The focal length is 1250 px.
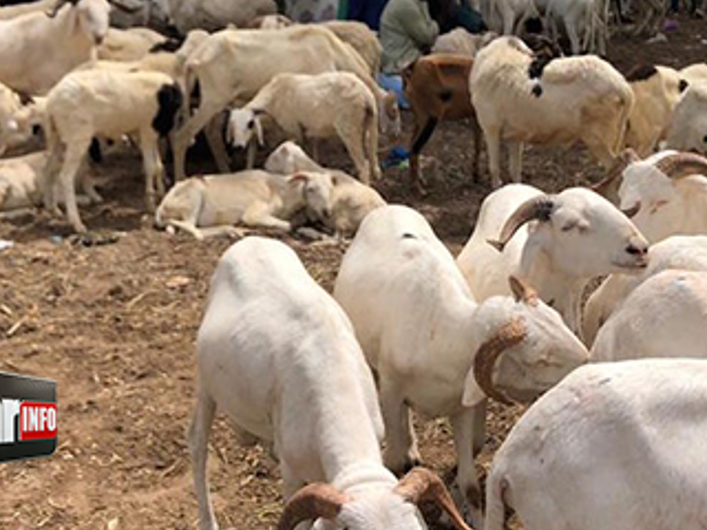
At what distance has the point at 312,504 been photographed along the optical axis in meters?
3.29

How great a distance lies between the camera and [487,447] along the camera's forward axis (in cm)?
512

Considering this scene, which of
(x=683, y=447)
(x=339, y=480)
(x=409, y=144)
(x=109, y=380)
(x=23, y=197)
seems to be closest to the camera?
(x=683, y=447)

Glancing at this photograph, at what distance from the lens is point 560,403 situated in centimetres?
305

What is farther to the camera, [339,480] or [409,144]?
[409,144]

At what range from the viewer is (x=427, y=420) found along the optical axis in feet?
17.9

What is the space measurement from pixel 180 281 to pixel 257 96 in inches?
101

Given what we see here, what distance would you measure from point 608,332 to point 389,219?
1.43m

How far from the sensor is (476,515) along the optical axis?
4.44 meters

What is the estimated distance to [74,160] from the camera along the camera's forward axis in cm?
826

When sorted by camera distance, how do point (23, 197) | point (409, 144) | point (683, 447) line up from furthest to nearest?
point (409, 144) > point (23, 197) > point (683, 447)

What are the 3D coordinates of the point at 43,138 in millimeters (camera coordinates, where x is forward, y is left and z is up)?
(9556, 2365, 970)

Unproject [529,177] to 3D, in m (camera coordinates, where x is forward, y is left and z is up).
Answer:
(9.73, -1.37, 0.68)

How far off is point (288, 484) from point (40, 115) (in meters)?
5.10

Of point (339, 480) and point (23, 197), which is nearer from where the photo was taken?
point (339, 480)

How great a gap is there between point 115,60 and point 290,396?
6930 millimetres

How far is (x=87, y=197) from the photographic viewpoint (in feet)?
29.8

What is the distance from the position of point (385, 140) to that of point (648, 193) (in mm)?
5700

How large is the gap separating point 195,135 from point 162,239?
7.09 feet

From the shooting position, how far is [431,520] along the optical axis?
182 inches

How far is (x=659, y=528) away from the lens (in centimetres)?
297

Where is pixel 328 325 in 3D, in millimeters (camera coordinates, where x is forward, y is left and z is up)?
(4074, 82, -197)

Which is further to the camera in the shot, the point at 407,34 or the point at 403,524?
the point at 407,34
